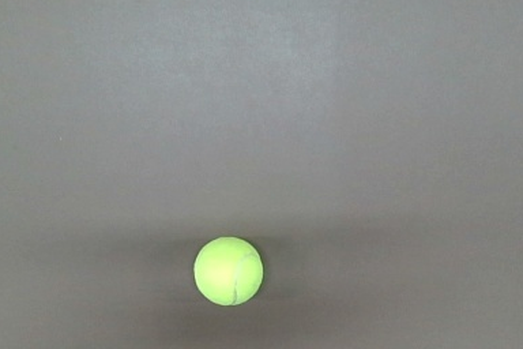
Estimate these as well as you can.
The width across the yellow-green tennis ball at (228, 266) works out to 0.06 m.
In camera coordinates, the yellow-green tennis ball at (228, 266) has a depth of 0.46 m.
